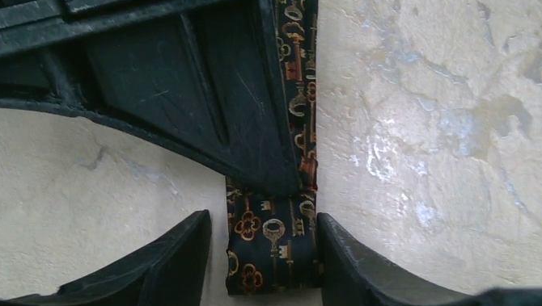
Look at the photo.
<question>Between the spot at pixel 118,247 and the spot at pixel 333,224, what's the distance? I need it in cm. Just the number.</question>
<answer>9.3</answer>
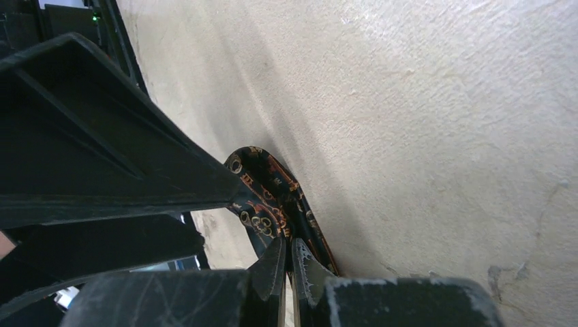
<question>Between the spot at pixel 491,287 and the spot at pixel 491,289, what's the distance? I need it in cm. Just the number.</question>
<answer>0.1</answer>
